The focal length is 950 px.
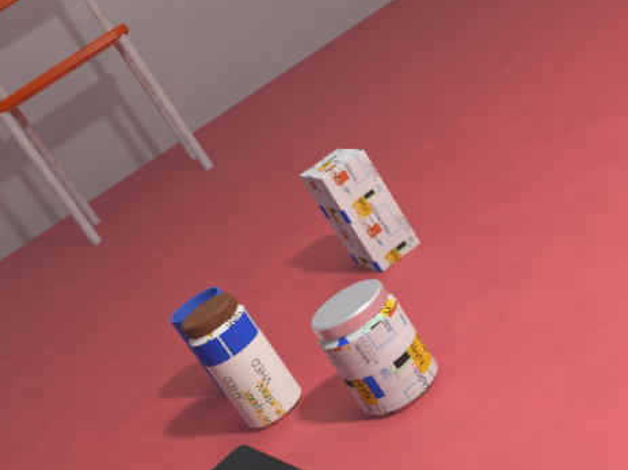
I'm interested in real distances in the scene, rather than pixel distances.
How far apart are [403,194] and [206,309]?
540 mm

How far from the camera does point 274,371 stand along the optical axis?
962mm

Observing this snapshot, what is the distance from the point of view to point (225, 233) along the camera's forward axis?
6.158 feet

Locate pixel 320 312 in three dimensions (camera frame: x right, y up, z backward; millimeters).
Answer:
(6, -70, -864)

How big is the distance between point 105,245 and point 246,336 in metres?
1.717

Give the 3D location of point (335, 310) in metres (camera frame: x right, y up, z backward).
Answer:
(0.019, -0.067, -0.845)

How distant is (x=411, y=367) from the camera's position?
833 mm

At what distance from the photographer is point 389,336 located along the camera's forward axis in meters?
0.823

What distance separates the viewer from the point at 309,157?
6.757 feet

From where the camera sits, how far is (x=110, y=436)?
122.1cm

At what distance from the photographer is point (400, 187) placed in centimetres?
146.4

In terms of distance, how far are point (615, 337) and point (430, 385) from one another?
0.576 ft

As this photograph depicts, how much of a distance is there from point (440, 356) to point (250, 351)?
19.0 centimetres

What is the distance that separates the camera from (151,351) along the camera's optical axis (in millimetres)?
1455

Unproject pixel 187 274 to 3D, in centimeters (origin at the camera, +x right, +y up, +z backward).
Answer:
(-23.2, -7.3, -176.0)

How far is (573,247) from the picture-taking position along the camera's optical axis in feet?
3.072

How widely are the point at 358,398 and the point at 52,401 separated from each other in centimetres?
82.1
